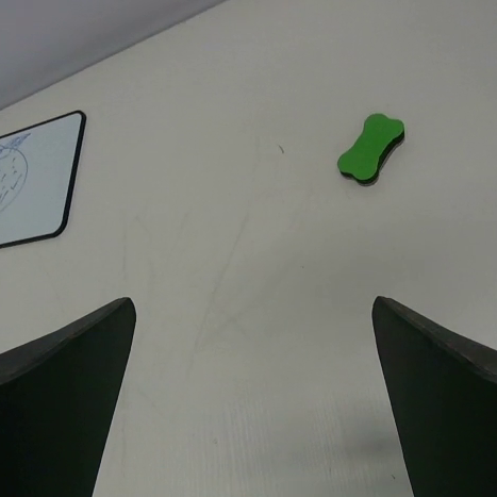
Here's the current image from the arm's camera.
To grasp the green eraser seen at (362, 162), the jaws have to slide right.
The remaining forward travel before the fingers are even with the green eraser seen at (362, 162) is two hundred fifty-two millimetres.
